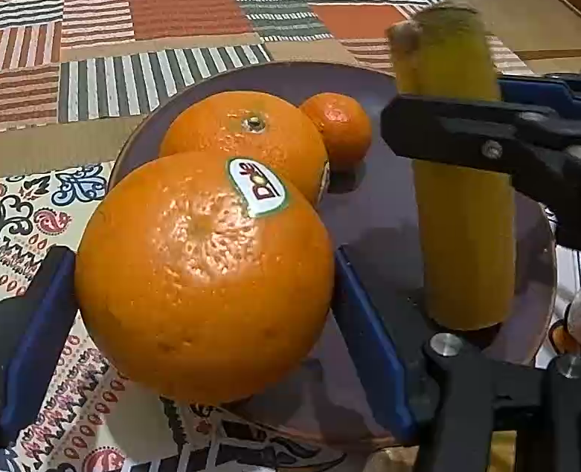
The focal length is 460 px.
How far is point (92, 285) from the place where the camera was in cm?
9.7

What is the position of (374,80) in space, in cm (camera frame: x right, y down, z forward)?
(4.9, -8.5, 24.5)

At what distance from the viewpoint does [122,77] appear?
20.90 inches

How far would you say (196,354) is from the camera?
0.094 metres

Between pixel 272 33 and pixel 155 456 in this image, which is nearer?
pixel 155 456

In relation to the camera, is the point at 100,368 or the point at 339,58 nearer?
the point at 100,368

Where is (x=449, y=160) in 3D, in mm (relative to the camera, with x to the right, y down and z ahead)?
(44, -19, 120)

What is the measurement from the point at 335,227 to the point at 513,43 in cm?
83.7

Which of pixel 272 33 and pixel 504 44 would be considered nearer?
pixel 272 33

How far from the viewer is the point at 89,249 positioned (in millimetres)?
100

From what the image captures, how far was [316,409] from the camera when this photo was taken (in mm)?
139

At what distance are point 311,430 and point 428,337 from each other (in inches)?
2.38

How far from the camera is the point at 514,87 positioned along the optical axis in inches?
5.61

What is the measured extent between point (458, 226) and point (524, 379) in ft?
0.237

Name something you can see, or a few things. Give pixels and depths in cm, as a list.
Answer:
- plate (384, 192): 21.6 cm

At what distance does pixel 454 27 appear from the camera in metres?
0.120

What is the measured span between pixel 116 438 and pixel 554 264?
0.188 metres

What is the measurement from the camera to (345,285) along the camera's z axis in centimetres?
11.0
